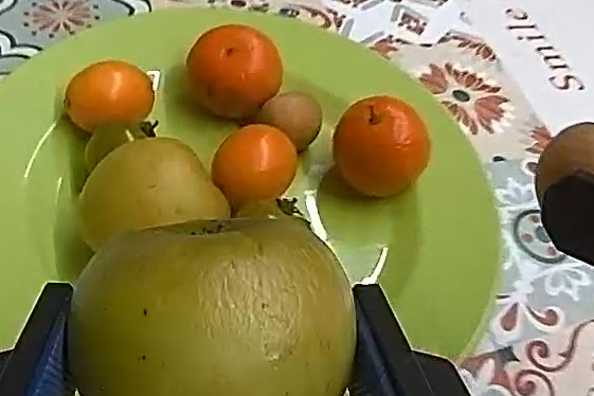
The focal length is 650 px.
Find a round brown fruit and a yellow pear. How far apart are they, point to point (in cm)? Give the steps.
Round brown fruit: at (588, 160), depth ~ 12.1 cm
Yellow pear: at (149, 192), depth ~ 20.5 cm
Offset in the image plane ~ 10.0 cm
Depth offset = 20.5 - 12.1 = 8.4 cm
Distance = sqrt(offset in the image plane**2 + depth offset**2) = sqrt(10.0**2 + 8.4**2) = 13.1 cm
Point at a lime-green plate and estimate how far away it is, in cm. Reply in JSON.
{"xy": [5, 197], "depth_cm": 23.9}
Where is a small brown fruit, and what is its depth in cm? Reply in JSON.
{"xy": [289, 117], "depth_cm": 26.5}
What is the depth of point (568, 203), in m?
0.118
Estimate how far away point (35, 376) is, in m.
0.086
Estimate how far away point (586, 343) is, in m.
0.223
